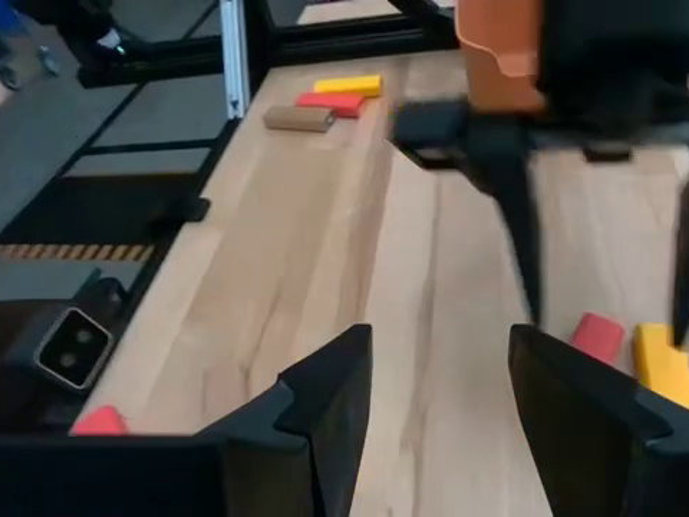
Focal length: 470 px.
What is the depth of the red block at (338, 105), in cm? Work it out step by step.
Physical span: about 7.0 cm
Endpoints: (297, 105), (362, 105)
Apparent span = 362 - 297 = 65 px
Depth = focal length * physical span / apparent span = 470 * 7.0 / 65 = 50.6 cm
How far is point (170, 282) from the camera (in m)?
0.372
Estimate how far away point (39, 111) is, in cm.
264.3
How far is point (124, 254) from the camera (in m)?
1.687
